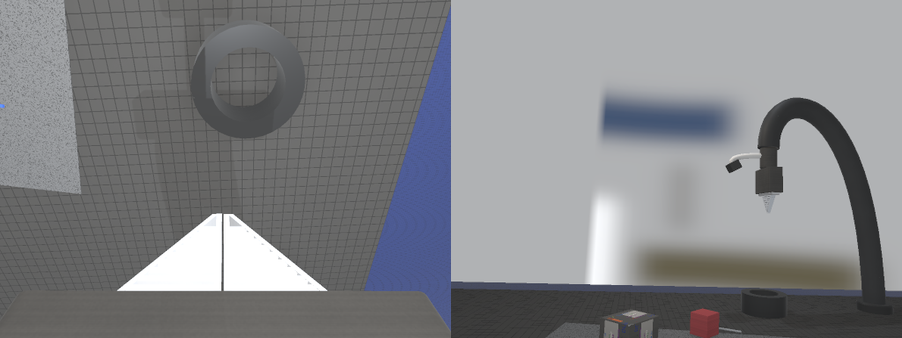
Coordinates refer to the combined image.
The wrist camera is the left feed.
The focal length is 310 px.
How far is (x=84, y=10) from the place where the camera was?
1.023 ft

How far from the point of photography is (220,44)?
28.7 centimetres

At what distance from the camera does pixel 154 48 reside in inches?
13.08

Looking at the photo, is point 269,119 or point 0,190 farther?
point 0,190

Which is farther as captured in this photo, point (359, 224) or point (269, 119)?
point (359, 224)

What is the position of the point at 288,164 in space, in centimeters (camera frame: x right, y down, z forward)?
(8.5, -0.6, 41.3)

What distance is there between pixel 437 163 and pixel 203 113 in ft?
4.39

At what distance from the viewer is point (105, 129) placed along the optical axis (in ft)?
1.25

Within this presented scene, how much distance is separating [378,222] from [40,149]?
48.9 cm

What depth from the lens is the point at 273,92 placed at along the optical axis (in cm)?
35.0

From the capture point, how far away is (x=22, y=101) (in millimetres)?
357

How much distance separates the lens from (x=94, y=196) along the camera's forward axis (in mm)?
431

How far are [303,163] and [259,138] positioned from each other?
0.235ft

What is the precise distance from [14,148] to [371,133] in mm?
455

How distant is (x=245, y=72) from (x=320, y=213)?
239 mm

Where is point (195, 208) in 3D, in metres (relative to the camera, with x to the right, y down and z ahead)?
(-0.044, 0.057, 0.446)

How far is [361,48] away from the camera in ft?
1.11

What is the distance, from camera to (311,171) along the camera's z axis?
42.0cm

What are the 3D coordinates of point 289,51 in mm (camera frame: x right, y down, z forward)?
(61, -113, 293)

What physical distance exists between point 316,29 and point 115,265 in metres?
0.45
